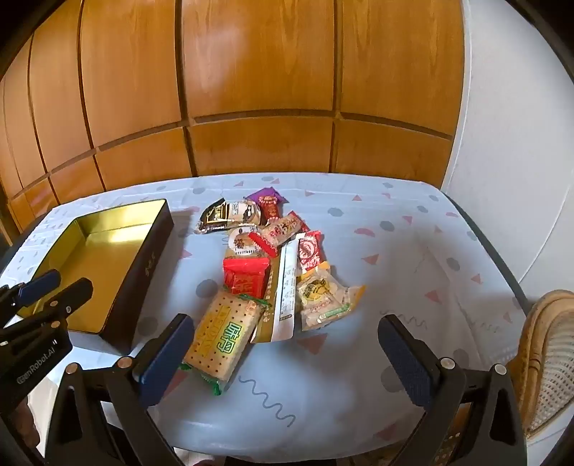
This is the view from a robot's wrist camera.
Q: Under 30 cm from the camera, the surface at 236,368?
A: yes
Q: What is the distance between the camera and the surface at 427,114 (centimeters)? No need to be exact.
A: around 44 cm
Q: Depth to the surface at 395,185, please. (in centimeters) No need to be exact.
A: around 52 cm
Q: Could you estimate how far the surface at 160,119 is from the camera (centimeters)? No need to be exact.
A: around 45 cm
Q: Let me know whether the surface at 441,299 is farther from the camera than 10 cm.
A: yes
